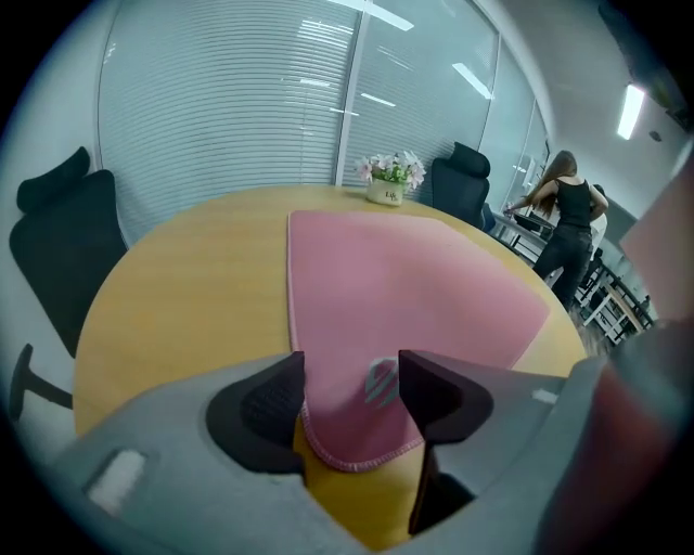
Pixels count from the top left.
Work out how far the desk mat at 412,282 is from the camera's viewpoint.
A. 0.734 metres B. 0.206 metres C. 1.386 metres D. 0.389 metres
B. 0.206 metres
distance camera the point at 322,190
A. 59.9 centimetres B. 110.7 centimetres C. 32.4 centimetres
A. 59.9 centimetres
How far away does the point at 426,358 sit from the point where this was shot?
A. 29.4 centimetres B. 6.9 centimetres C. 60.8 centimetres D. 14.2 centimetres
B. 6.9 centimetres
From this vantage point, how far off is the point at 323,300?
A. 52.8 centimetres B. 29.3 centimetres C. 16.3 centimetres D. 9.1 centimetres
C. 16.3 centimetres
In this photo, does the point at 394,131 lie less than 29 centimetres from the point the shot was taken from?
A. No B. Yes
A. No
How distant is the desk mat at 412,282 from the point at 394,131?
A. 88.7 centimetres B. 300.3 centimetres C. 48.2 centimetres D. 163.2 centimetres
A. 88.7 centimetres
